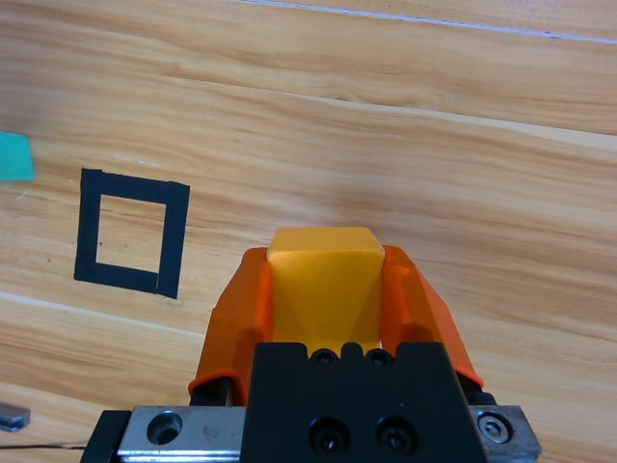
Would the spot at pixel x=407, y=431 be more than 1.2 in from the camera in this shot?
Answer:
Yes.
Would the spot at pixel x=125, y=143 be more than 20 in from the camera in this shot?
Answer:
No.
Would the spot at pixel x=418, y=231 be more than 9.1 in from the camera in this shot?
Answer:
Yes.
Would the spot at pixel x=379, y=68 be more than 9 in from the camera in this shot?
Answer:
Yes.
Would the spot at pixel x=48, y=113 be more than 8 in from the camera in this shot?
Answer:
Yes.
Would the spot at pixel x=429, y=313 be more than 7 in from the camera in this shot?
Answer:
No.
